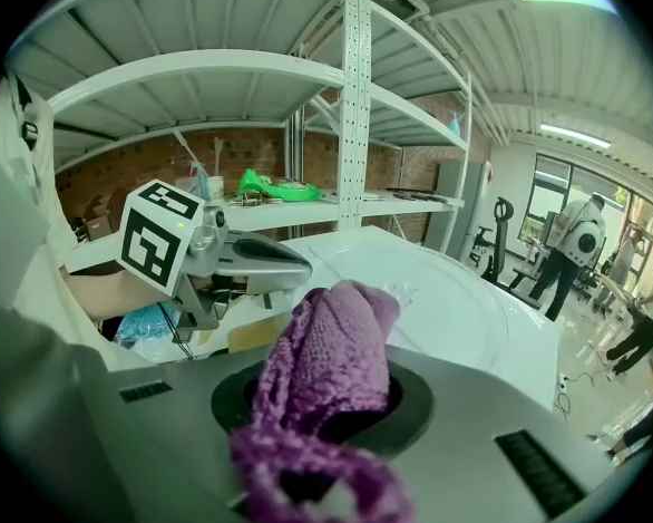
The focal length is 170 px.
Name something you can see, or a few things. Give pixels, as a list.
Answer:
- cloth (328, 352)

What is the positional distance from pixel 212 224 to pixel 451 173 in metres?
2.349

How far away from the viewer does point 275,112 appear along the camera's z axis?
63.7 cm

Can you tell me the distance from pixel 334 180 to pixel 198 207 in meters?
1.220

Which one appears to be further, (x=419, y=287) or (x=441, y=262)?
(x=441, y=262)

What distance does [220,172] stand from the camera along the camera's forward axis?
0.810 meters

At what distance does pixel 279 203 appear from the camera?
0.516 m

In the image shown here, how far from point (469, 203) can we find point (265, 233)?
2.144m

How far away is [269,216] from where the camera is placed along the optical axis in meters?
0.437

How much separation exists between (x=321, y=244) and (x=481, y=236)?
3.212 m

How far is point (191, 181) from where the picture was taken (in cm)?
47.3

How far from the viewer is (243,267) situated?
15.2 cm

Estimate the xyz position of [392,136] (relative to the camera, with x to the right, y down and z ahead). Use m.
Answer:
(0.483, -0.900, 0.995)

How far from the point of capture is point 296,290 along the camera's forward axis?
20.1cm

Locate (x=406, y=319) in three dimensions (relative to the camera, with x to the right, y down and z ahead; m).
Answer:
(0.084, 0.062, 0.164)

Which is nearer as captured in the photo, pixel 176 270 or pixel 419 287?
pixel 176 270

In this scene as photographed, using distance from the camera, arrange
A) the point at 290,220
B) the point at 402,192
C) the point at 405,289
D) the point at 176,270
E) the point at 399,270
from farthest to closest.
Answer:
the point at 402,192 → the point at 290,220 → the point at 399,270 → the point at 405,289 → the point at 176,270

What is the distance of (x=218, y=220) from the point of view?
0.510 feet
